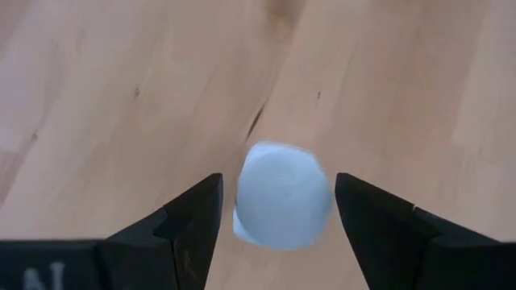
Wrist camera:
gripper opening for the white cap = 4.0 centimeters
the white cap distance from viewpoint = 10.8 centimeters
